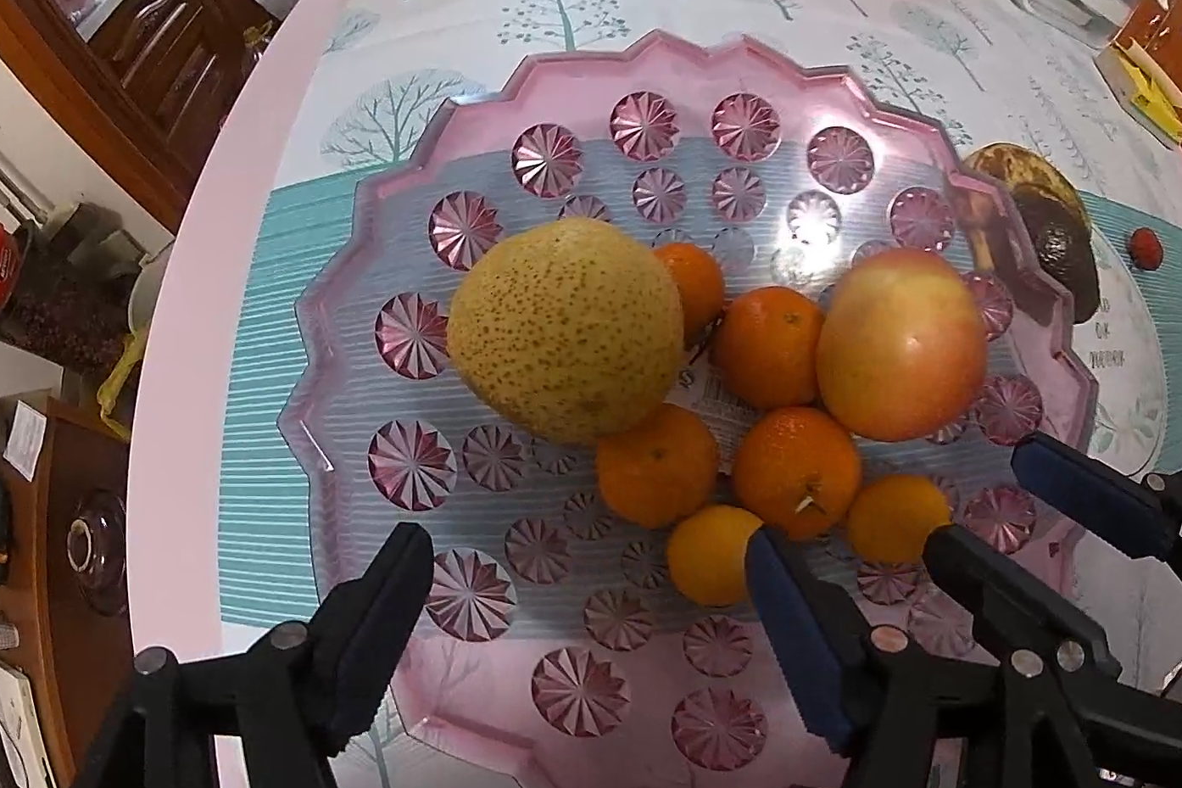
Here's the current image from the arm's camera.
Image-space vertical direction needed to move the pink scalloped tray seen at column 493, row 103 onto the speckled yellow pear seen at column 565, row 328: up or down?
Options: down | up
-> down
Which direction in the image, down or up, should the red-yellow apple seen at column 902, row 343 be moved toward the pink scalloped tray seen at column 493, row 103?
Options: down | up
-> up
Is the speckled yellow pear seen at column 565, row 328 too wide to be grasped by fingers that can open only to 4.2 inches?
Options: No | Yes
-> No
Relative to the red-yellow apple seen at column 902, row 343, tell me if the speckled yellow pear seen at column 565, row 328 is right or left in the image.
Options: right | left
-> left
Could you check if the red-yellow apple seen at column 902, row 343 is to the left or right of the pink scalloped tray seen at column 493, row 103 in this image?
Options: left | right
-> right
